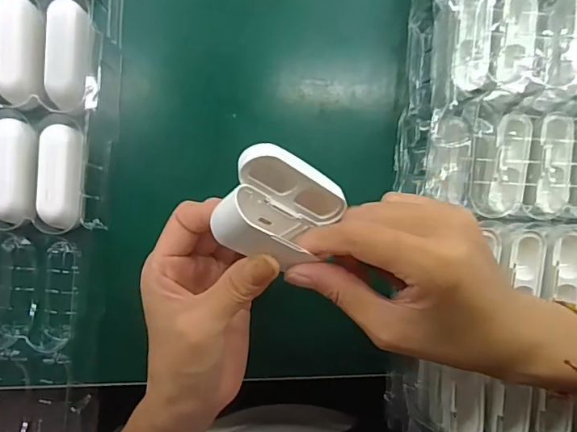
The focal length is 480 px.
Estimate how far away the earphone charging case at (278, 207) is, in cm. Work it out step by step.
Endpoints: (239, 156), (346, 209)
True span ≈ 5.9 cm
Span in pixels = sqrt((346 - 239)^2 + (209 - 156)^2) = 119 px
Depth = focal length * true span / span in pixels = 480 * 5.9 / 119 = 23.8 cm
